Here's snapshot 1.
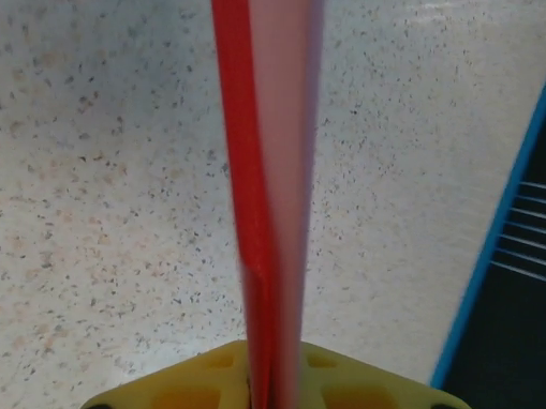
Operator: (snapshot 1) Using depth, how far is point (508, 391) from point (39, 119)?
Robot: 55.9 centimetres
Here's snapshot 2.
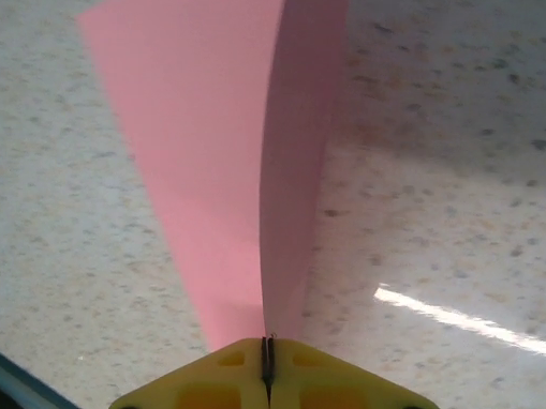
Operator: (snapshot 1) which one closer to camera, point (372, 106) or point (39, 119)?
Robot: Point (39, 119)
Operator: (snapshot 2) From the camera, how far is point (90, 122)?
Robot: 21.1 centimetres
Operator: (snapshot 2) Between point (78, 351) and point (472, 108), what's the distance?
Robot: 26.4 centimetres
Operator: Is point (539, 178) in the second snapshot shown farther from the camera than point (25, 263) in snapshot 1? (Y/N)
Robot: N
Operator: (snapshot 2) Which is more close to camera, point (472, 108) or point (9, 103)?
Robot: Point (472, 108)
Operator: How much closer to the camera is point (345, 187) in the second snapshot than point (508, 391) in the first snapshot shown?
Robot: 33.7 centimetres
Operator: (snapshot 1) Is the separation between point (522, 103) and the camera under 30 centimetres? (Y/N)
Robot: N
